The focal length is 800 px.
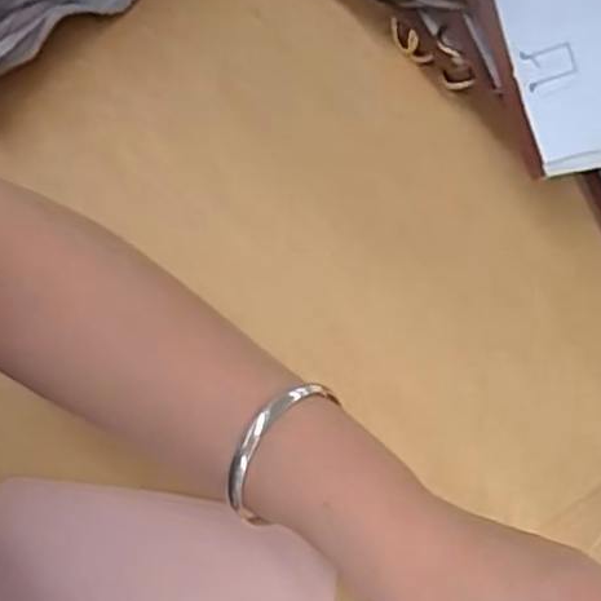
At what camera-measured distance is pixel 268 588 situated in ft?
1.189

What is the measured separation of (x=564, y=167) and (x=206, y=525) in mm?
265

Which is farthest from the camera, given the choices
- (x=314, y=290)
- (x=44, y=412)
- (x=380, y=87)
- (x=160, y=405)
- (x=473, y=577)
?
(x=380, y=87)

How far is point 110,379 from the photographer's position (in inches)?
11.50

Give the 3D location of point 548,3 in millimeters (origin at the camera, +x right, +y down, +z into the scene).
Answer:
(131, -154, 465)

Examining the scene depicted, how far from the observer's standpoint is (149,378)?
0.288m

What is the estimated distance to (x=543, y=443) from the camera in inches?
16.66

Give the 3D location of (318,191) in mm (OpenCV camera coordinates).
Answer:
(10, -61, 495)

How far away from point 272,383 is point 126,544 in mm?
140

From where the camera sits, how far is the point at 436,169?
496 millimetres

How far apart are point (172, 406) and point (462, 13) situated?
0.325 m

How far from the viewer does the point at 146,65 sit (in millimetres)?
539

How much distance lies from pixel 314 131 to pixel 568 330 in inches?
7.58

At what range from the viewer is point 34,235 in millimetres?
303

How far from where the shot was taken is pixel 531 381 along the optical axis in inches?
17.35

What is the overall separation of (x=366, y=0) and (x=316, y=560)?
36.3 centimetres

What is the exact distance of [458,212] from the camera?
0.483m

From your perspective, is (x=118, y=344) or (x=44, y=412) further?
(x=44, y=412)

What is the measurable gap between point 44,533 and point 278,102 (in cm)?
29.8

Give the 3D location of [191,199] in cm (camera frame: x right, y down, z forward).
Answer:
(-6.7, -5.7, 49.8)

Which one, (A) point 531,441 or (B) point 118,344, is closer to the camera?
(B) point 118,344

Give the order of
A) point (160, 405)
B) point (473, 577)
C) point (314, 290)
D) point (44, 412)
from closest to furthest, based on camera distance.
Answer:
point (473, 577) < point (160, 405) < point (44, 412) < point (314, 290)

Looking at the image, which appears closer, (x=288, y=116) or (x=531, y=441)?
(x=531, y=441)
